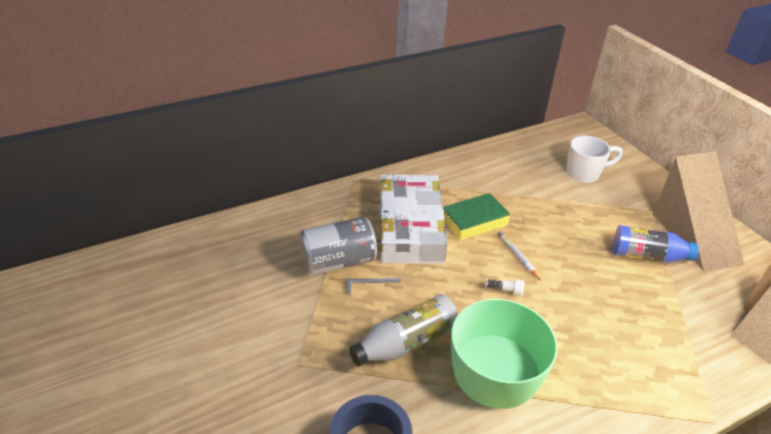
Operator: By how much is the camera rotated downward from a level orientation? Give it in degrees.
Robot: 40
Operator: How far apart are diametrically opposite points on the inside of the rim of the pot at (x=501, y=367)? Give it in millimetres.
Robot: 133
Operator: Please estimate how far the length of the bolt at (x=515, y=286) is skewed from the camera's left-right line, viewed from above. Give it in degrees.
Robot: 11
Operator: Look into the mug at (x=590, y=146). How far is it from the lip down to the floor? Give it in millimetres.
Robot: 57
